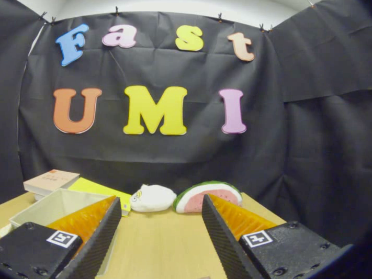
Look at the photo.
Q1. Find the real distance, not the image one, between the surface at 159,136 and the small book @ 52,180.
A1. The distance is about 0.609 meters.

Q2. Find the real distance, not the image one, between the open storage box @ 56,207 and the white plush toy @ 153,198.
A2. The distance is about 0.366 meters.

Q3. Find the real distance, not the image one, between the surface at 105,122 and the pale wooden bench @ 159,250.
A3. The distance is about 0.763 meters.

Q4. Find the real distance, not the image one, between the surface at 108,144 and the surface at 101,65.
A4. The distance is about 0.551 meters.

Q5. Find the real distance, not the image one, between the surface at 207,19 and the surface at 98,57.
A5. The distance is about 0.855 meters.

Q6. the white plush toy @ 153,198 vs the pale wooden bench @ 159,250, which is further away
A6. The white plush toy is further.

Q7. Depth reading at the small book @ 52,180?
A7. Estimated at 0.521 meters.

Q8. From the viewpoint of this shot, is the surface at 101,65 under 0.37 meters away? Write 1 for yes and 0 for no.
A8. 0

